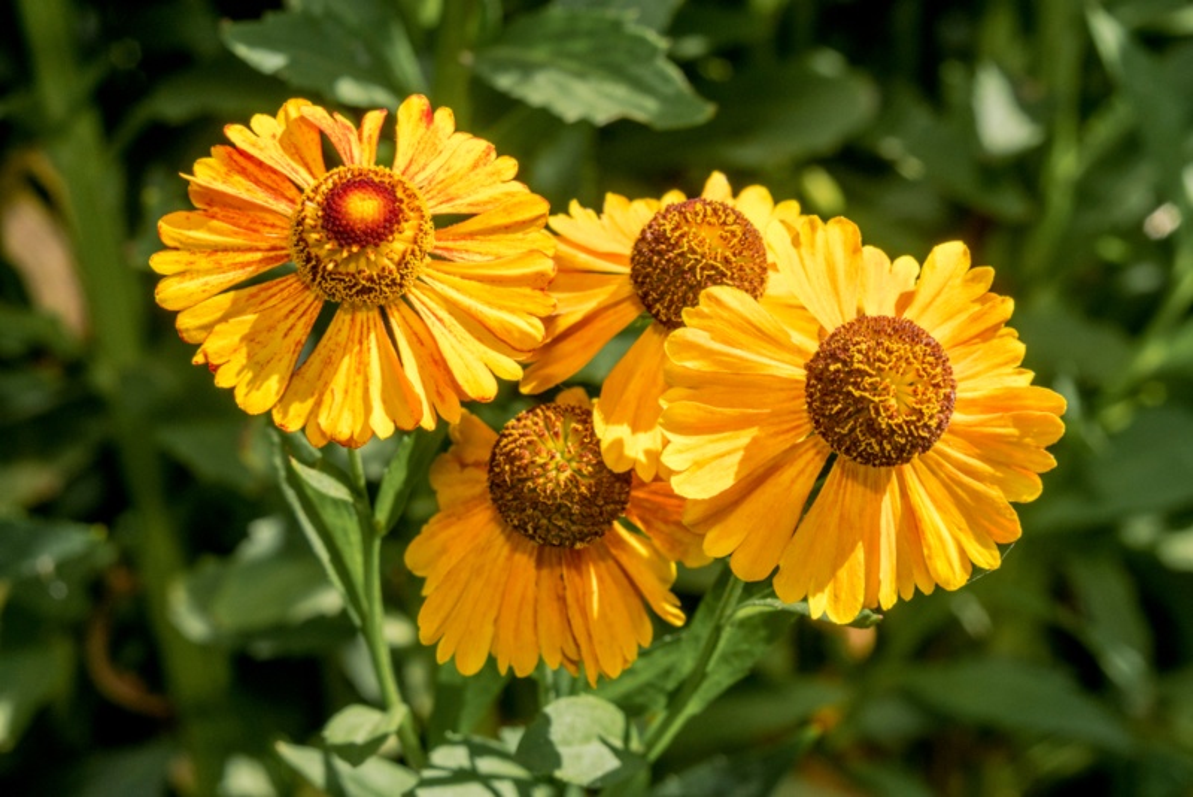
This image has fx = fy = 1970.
(1) will need to grip the flower center disc at (880, 390), how wide is it
Give it in metres.
Solution: 0.020
(2) Can you estimate how wide the sneezeweed flower at (858, 417) actually is? Give it in metres.
Solution: 0.052
(3) I'm curious how wide the yellow flower at (358, 269) is. Give it in metres.
Solution: 0.051
